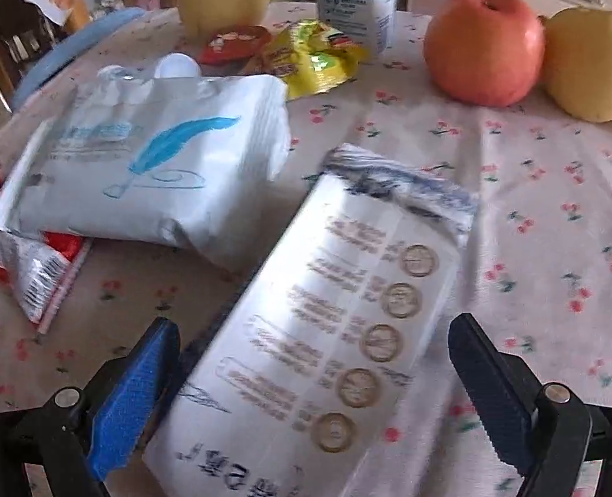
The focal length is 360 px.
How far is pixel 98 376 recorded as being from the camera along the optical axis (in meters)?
0.077

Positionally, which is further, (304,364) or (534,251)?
(534,251)

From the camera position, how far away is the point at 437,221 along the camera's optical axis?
0.108m

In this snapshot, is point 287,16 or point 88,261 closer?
point 88,261

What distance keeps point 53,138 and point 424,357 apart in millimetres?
192

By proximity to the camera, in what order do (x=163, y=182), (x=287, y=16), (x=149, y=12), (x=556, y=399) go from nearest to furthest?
(x=556, y=399), (x=163, y=182), (x=287, y=16), (x=149, y=12)

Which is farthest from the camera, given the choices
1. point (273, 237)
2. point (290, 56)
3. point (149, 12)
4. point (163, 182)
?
point (149, 12)

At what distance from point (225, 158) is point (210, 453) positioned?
0.102 m

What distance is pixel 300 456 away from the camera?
83 mm

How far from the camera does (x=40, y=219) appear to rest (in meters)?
0.130

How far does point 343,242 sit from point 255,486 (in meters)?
0.074

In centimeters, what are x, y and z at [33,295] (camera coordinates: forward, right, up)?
(13.0, -12.4, -2.4)

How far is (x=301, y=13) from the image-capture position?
0.285 metres

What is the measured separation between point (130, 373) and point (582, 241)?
0.596 ft

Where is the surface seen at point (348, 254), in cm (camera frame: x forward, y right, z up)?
(10.5, 1.2, -0.2)

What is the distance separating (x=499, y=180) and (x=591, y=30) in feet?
0.399

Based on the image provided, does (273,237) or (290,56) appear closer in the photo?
(273,237)

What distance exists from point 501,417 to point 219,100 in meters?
0.149

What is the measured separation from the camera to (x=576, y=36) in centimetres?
14.3

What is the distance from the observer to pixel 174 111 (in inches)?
5.47

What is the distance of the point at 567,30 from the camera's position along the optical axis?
5.79 inches

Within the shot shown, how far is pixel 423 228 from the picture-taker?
0.352ft

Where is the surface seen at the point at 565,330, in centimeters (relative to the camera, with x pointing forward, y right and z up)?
(11.3, 10.0, -3.4)
